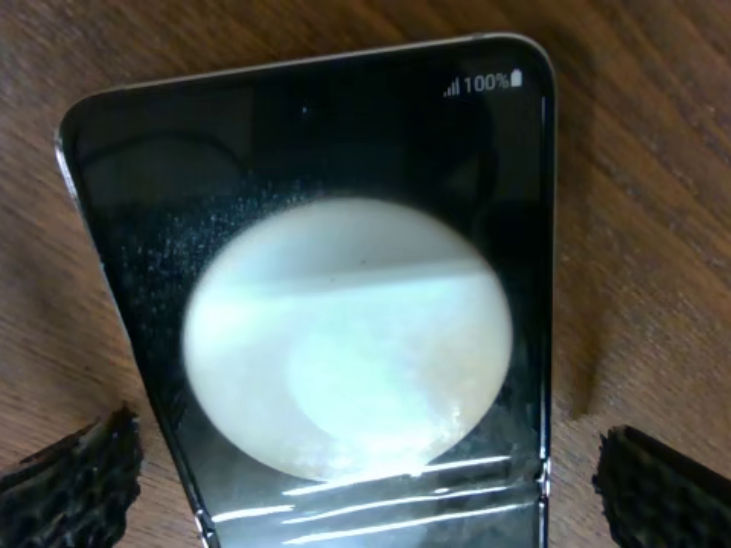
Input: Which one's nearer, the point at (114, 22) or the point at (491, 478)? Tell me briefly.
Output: The closer one is the point at (114, 22).
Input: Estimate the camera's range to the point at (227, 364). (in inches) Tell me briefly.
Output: Its depth is about 3.5 in.
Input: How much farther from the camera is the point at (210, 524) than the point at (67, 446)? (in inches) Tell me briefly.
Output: The point at (210, 524) sits 0.8 in further back.
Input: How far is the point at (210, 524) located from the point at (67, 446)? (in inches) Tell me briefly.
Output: 1.4 in
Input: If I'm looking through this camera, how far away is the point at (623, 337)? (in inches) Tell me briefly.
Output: Maybe 3.9 in.
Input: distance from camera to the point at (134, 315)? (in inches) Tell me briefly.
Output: Approximately 3.3 in.
